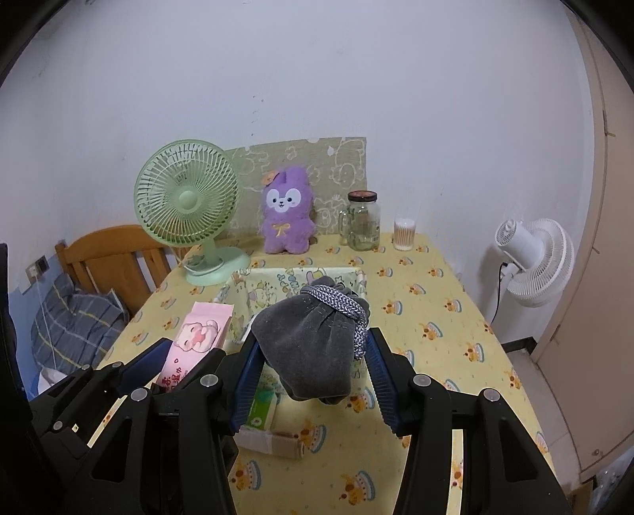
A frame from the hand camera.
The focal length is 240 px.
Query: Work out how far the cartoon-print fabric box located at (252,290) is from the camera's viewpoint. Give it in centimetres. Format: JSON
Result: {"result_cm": 37.9}
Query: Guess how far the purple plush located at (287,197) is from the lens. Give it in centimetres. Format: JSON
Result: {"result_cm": 58.2}
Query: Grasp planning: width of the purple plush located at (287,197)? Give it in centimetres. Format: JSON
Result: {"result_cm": 12.2}
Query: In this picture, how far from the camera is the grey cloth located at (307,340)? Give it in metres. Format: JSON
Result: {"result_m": 0.101}
